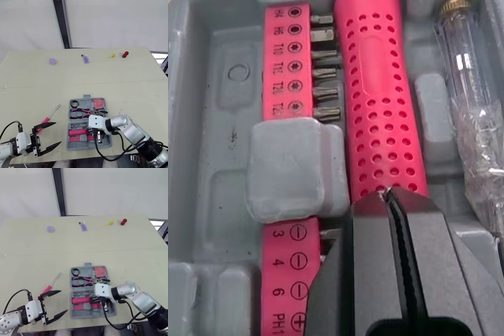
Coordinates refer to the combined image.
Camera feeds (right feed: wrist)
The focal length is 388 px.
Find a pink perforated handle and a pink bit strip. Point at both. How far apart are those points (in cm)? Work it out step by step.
Pink perforated handle: pixel (377, 99), depth: about 11.9 cm
Pink bit strip: pixel (291, 61), depth: about 13.0 cm
Difference in the image plane: about 3.2 cm
Depth difference = 13.0 - 11.9 = 1.1 cm
Distance = sqrt(difference in the image plane^2 + depth difference^2) = sqrt(3.2^2 + 1.1^2) = 3.4 cm
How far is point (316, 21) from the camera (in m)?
0.139
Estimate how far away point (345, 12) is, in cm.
13.4
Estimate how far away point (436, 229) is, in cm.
7.6
